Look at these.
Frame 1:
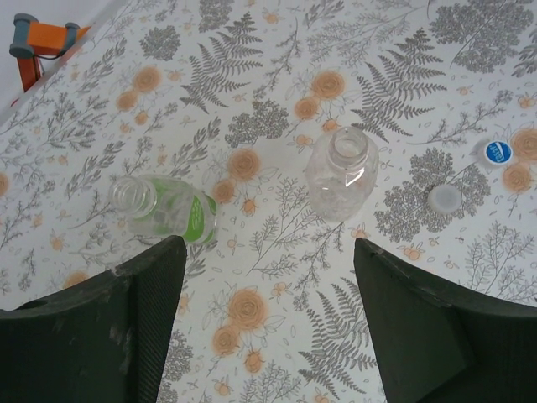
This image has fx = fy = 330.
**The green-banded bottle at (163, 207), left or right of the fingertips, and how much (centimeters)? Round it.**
left 9 cm

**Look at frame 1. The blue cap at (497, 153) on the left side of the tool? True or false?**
false

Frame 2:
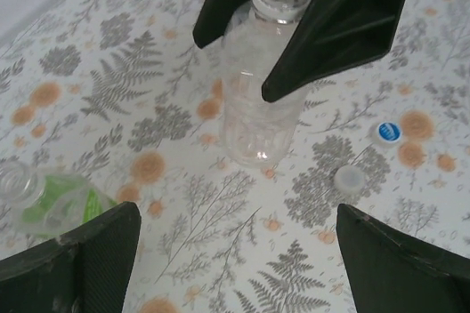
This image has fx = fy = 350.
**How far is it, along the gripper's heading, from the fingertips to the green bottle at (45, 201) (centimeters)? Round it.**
7 cm

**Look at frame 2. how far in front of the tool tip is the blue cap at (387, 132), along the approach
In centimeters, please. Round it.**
21 cm

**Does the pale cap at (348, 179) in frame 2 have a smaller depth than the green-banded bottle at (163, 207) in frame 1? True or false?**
false

